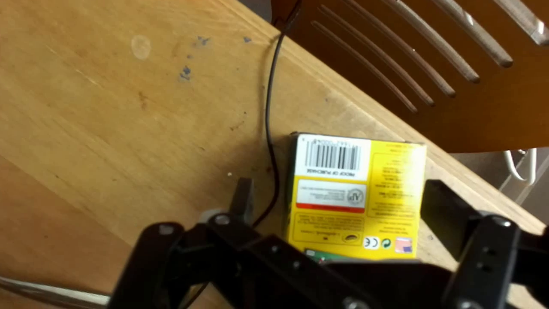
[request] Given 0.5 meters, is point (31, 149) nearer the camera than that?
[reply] yes
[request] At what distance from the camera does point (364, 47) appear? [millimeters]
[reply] 438 millimeters
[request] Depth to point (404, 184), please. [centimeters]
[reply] 17.6 centimeters
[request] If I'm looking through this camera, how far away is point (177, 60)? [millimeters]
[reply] 228 millimeters
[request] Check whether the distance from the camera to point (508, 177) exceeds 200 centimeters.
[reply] no
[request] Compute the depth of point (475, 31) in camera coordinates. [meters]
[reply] 0.308 meters
